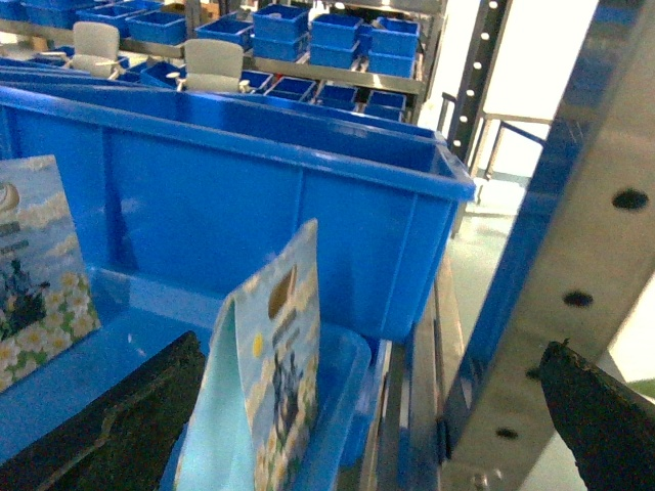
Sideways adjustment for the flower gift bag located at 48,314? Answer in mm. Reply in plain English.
It's 242mm left.
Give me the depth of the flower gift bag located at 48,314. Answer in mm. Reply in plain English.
I'd estimate 324mm.
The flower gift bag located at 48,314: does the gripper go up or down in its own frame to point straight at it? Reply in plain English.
The gripper should go down.
